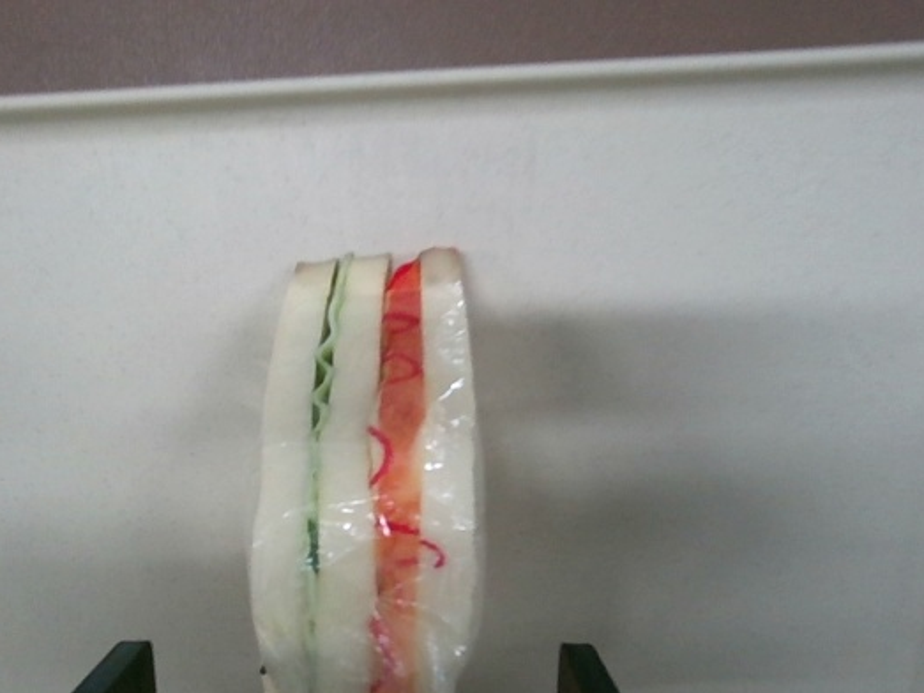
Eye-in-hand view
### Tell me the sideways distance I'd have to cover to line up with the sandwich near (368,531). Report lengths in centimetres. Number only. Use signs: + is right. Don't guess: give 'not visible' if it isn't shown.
0.3

